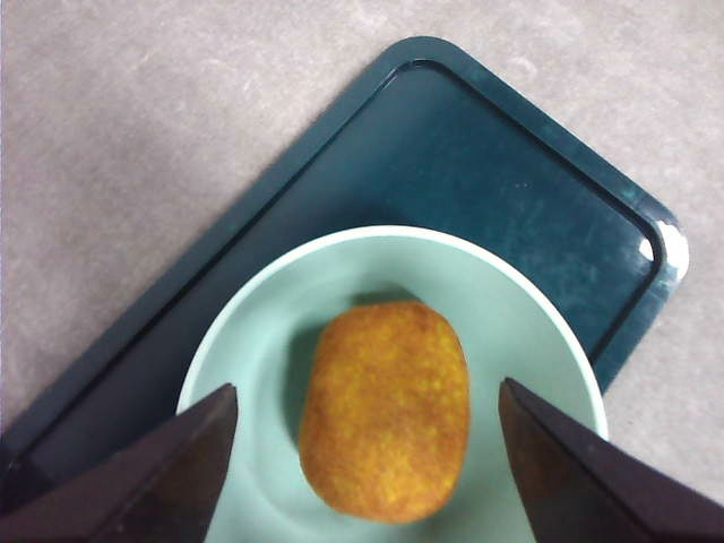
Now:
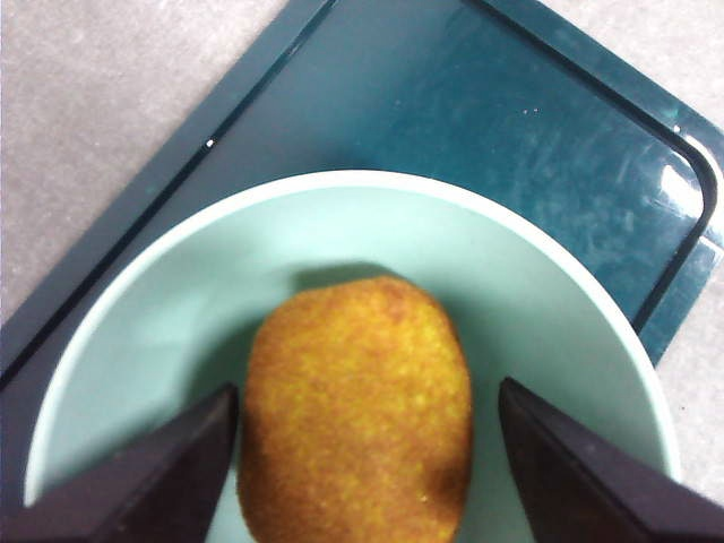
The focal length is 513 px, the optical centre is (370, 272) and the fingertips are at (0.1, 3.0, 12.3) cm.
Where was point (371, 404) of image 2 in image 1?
[404, 384]
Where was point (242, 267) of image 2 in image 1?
[313, 288]
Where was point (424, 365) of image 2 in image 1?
[440, 362]
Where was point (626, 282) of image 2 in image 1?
[588, 321]
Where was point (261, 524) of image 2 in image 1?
[320, 465]
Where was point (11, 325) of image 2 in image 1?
[121, 321]
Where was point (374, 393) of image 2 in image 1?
[406, 376]
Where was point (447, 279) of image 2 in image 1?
[455, 304]
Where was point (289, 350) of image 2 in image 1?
[349, 343]
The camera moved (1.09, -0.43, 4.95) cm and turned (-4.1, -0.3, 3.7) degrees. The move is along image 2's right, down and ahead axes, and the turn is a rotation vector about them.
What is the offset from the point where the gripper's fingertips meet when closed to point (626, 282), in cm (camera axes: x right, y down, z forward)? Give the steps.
In image 1: (588, 321)
Lens distortion: small
Without the rotation = (588, 321) rotated by (4.1, 0.3, -3.7) degrees = (592, 270)
Shift in x = 592 - 626 = -34 px
Pixels from centre = 592 - 370 = 222 px
Depth = (focal length * move right - pixels from centre * move ahead) / shift = (513 * 1.09 - 222 * 4.95) / (-34) = (559.17 - 1098.9) / (-34) = -539.73 / (-34) = 15.9 cm
Right of the camera = (x - centre x) * depth / focal length = (626 - 370) * 15.9 / 513 = 7.9 cm
Down from the camera = (y - centre y) * depth / focal length = (282 - 272) * 15.9 / 513 = 0.3 cm
From the fingertips = (right, down, depth) - fingertips = (7.9, 0.3, 15.9) - (0.1, 3.0, 12.3) = (7.8, -2.7, 3.6) cm
Between the fingers? no
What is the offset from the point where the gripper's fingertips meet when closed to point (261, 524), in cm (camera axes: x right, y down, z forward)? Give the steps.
In image 1: (320, 465)
Lens distortion: small
Without the rotation = (320, 465) rotated by (4.1, 0.3, -3.7) degrees = (335, 427)
Shift in y = 427 - 524 = -97 px
Pixels from centre = 427 - 272 = 155 px
Depth = (focal length * move down - pixels from centre * move ahead) / shift = (513 * (-0.43) - 155 * 4.95) / (-97) = (-220.59 - 767.25) / (-97) = -987.84 / (-97) = 10.2 cm
Right of the camera = (x - centre x) * depth / focal length = (261 - 370) * 10.2 / 513 = -2.2 cm
Down from the camera = (y - centre y) * depth / focal length = (524 - 272) * 10.2 / 513 = 5.0 cm
From the fingertips = (right, down, depth) - fingertips = (-2.2, 5.0, 10.2) - (0.1, 3.0, 12.3) = (-2.3, 2.0, -2.1) cm
Between the fingers? maybe
